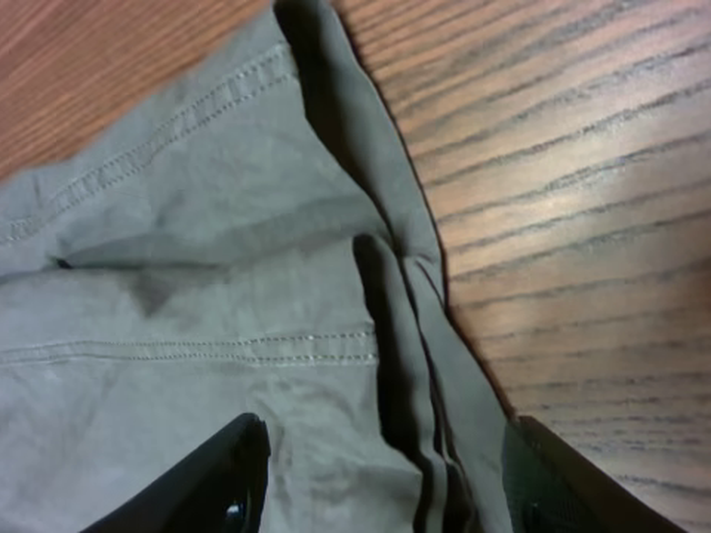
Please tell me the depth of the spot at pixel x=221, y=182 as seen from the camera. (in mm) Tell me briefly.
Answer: Roughly 173 mm.
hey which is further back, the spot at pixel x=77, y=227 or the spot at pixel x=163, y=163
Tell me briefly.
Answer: The spot at pixel x=77, y=227 is farther.
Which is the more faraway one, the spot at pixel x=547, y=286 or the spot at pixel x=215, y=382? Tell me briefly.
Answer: The spot at pixel x=215, y=382 is further away.
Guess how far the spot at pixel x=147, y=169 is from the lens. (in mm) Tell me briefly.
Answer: Estimated at 190 mm.
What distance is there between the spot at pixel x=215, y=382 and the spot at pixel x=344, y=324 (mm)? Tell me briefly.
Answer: Best guess: 77 mm.
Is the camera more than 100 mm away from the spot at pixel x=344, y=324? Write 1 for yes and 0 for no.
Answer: 1
